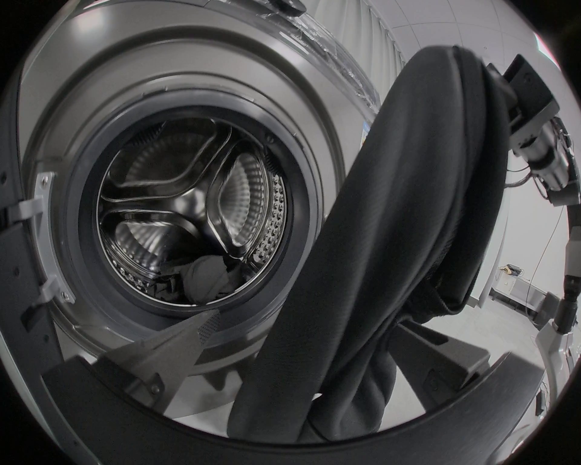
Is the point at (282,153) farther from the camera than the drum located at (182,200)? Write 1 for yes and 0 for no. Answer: 0
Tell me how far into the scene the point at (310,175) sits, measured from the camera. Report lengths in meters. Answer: 0.212 meters.
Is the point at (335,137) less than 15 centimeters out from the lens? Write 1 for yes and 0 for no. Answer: 0
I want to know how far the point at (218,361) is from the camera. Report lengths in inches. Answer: 8.0 inches.
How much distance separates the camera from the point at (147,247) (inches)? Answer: 13.0 inches.
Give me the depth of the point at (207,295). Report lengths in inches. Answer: 9.5 inches.
